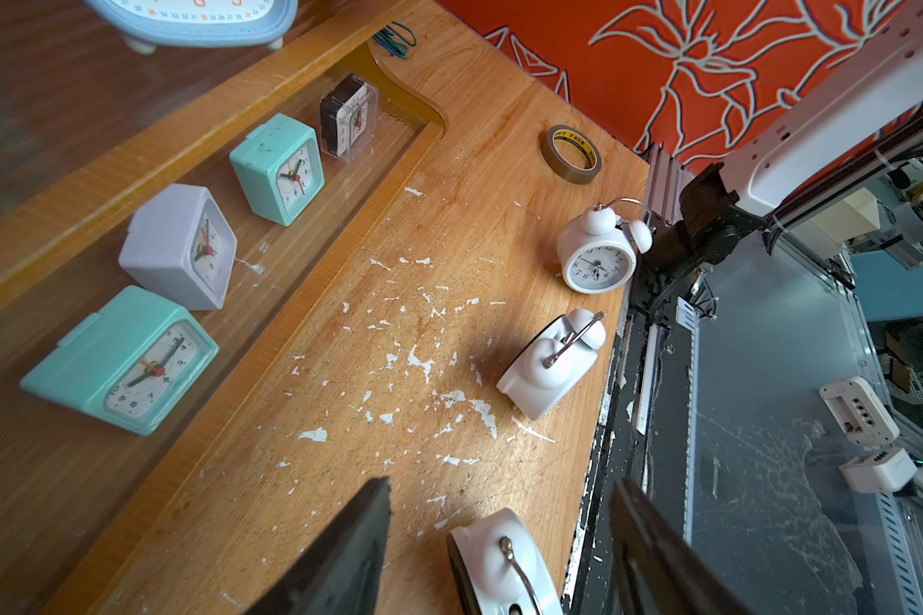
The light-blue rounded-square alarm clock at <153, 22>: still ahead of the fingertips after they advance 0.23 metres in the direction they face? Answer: No.
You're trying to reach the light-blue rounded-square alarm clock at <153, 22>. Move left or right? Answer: left
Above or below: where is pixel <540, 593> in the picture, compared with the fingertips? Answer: Below.
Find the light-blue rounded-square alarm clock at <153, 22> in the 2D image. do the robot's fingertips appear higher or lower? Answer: Lower.
